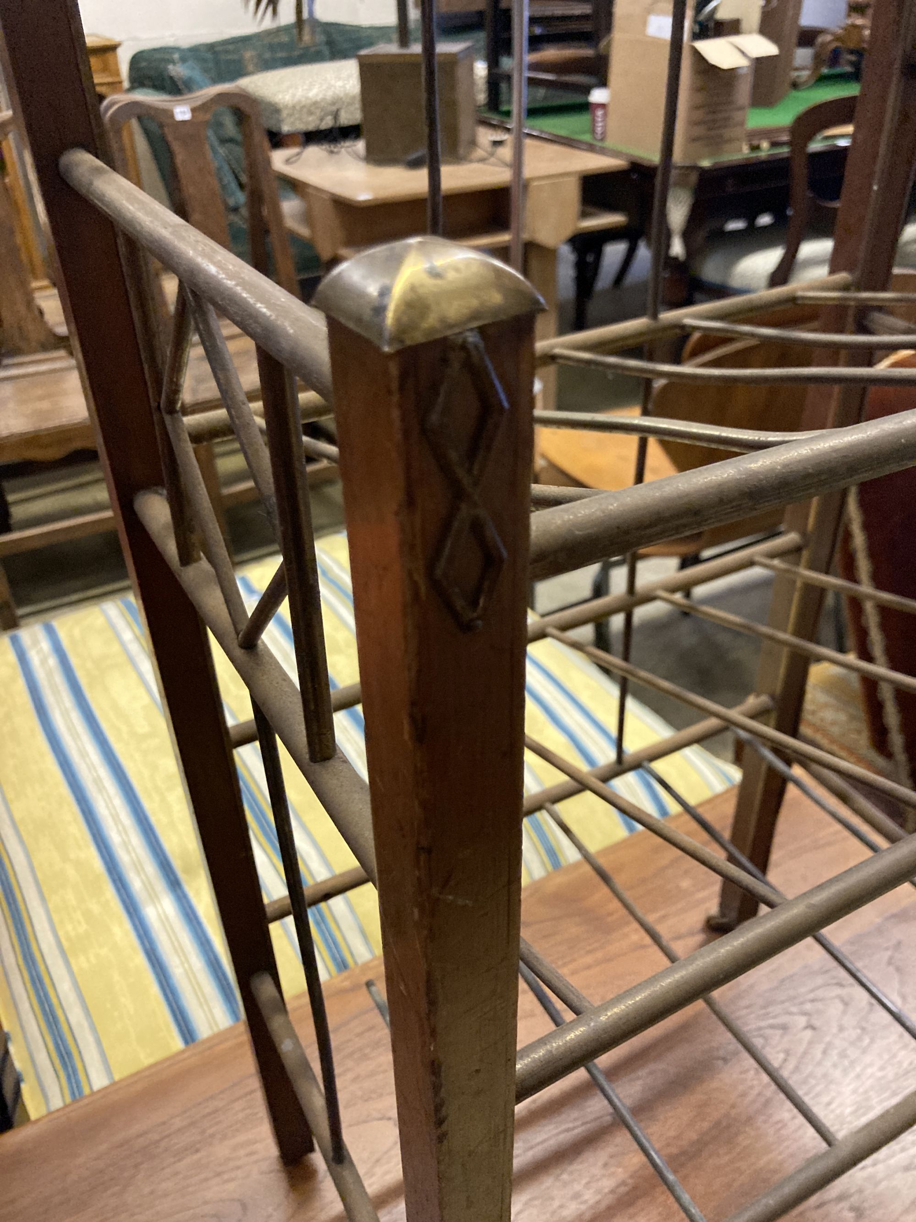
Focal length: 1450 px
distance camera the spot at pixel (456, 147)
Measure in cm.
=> About 433.9 centimeters.
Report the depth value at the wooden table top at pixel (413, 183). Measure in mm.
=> About 4121 millimeters.
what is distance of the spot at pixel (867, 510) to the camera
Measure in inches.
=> About 115.8 inches.
